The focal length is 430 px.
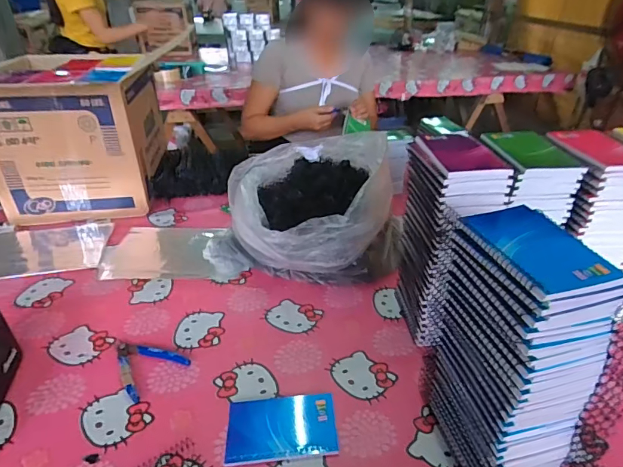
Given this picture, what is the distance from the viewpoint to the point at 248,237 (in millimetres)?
785

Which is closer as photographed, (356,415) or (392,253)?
(356,415)

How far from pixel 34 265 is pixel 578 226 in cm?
109.1

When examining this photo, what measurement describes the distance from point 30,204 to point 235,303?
0.560 m

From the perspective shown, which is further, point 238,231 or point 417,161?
point 238,231

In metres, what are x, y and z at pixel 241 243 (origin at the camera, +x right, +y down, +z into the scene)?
(-0.130, 0.018, 0.817)

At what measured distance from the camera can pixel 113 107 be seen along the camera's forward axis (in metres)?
0.887

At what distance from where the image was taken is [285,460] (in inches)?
19.71

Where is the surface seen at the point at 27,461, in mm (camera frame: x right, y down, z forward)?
(-323, 260, 518)

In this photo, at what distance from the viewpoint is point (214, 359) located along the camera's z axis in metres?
0.638

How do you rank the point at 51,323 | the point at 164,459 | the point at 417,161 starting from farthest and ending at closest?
1. the point at 51,323
2. the point at 417,161
3. the point at 164,459

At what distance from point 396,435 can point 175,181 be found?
2.625 ft

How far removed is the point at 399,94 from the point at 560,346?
210.2 cm

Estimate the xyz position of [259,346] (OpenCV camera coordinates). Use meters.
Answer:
(-0.077, 0.169, 0.657)

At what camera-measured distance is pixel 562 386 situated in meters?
0.405

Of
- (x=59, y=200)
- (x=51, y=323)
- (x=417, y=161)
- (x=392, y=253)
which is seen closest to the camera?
(x=417, y=161)

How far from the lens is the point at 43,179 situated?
958 millimetres

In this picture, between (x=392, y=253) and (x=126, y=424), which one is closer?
(x=126, y=424)

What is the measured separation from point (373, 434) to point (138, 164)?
73.8cm

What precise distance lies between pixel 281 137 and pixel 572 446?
3.837 ft

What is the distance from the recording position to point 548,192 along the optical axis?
55.8 centimetres

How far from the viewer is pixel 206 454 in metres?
0.512

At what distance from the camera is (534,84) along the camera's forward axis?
243.5 centimetres
